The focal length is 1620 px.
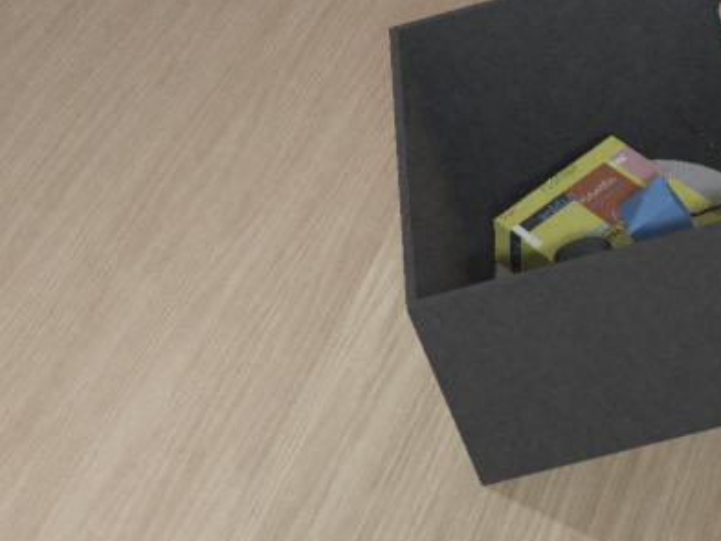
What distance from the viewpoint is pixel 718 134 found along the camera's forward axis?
1624 millimetres

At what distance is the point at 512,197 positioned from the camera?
1657 mm

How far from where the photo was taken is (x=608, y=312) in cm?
126.3

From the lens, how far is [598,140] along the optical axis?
1639 mm

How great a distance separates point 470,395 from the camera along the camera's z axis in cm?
132.0

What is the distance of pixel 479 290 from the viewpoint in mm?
1244

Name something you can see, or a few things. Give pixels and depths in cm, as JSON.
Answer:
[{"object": "block", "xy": [655, 211], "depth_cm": 134.2}]

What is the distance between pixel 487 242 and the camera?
1618mm

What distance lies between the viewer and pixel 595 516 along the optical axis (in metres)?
1.331

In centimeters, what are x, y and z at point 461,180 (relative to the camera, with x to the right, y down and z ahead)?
(10.4, -9.3, 167.0)
